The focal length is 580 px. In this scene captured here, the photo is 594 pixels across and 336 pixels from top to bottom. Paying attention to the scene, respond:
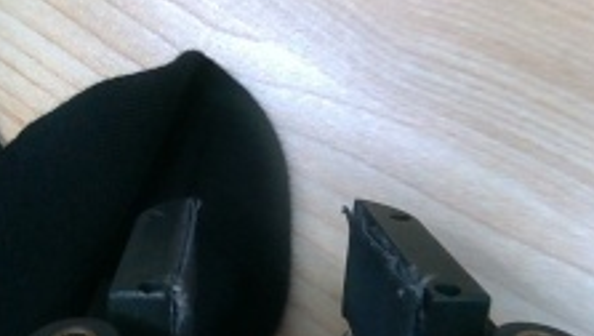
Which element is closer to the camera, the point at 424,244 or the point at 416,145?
the point at 424,244

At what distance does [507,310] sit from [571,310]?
13 millimetres

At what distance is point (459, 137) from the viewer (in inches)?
5.46

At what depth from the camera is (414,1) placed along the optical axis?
0.150 meters

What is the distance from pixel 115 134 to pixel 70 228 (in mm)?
22

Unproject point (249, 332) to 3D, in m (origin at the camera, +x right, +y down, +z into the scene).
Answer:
(-0.009, 0.030, 0.105)

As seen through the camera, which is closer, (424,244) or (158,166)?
(424,244)

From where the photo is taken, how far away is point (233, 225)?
0.362 feet

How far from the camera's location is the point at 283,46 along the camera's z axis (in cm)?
14.8

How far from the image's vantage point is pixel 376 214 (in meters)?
0.096

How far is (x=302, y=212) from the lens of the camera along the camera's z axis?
0.131m

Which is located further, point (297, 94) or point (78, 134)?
point (297, 94)

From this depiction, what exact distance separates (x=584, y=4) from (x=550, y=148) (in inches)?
1.47

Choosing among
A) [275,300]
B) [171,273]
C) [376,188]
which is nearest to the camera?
[171,273]

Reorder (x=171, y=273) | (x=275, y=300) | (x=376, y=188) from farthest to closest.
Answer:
(x=376, y=188), (x=275, y=300), (x=171, y=273)

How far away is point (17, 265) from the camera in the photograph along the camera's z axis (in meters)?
0.112

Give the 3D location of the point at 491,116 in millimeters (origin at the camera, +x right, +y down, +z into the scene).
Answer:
(43, -11, 140)

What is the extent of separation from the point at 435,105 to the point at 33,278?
0.097 meters

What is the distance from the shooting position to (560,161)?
13.6 centimetres

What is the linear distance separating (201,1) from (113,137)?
0.052 metres

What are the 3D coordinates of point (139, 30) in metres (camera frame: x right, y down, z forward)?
(-0.041, -0.036, 0.150)

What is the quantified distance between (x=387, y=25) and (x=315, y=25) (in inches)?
0.68

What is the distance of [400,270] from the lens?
0.081 meters
